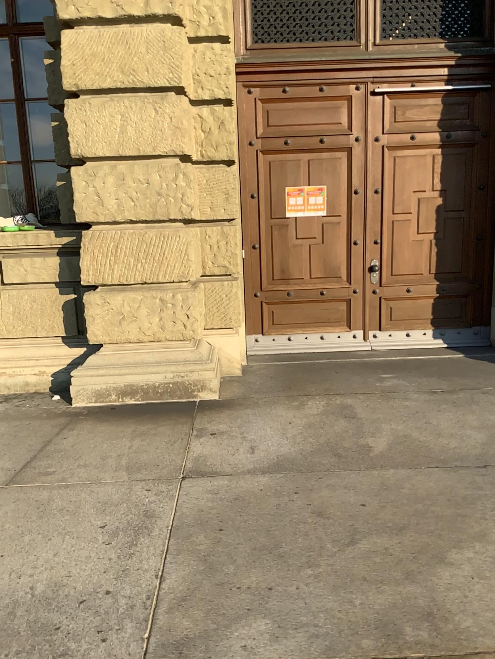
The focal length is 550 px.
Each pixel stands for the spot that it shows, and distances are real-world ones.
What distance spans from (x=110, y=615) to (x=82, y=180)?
328 centimetres

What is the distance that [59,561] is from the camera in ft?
8.06

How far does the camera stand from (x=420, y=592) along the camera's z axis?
2.16 metres

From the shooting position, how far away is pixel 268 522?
2699 mm

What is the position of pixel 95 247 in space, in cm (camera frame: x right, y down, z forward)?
(-125, -62, 451)

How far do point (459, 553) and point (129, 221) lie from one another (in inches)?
132

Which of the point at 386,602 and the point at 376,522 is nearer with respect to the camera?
the point at 386,602

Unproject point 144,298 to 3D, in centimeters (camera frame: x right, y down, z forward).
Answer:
(-85, -20, 456)

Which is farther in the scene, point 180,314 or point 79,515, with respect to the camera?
point 180,314

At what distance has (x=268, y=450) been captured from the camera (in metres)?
3.53

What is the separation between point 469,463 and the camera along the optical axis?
318 centimetres

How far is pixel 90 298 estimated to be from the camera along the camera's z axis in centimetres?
459

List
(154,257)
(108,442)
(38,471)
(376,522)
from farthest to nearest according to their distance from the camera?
1. (154,257)
2. (108,442)
3. (38,471)
4. (376,522)

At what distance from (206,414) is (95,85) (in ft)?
8.85

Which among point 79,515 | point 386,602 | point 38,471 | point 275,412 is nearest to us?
point 386,602

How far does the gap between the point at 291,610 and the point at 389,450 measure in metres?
1.54

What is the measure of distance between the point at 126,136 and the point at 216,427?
237 cm

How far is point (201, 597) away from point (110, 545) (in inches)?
23.0

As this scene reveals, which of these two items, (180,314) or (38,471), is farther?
(180,314)

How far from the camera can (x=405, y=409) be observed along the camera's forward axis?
4.09m

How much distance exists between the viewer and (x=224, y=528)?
2.67 meters

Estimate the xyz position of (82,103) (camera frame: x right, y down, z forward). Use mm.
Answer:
(-1276, -1709, 4250)

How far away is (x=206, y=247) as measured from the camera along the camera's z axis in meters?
4.80
